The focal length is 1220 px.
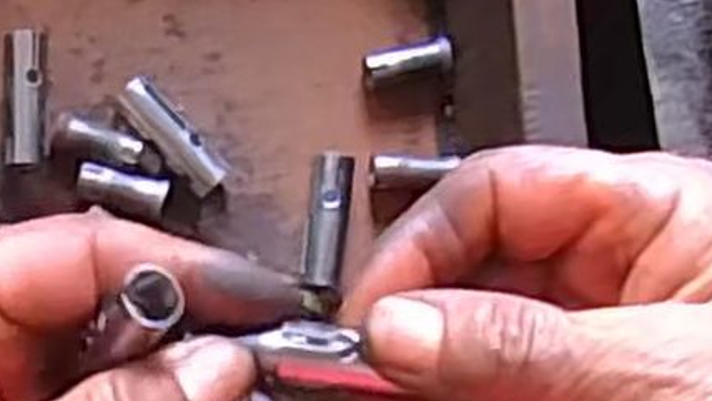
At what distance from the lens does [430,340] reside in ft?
0.79

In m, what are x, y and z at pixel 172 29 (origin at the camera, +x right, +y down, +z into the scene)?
(-0.053, -0.049, 0.345)

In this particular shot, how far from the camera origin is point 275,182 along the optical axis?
0.35 metres

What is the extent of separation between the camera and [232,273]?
24.3 cm

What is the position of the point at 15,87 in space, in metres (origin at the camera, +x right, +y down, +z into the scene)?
(-0.092, -0.030, 0.322)

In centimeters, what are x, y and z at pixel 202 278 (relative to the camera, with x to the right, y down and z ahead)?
(-3.0, 1.5, 24.1)

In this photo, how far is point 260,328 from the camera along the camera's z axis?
0.25m

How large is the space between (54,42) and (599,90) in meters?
0.16

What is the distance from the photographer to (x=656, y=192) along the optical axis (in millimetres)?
246

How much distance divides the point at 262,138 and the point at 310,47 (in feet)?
0.10

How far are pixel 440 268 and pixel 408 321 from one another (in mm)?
18

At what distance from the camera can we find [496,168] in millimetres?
256

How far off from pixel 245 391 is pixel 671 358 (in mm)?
79

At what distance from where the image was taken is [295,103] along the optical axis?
0.35 metres

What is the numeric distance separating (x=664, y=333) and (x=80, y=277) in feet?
0.36

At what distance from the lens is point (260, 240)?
0.34 m

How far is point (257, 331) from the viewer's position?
0.25 meters

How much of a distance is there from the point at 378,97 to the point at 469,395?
129 mm
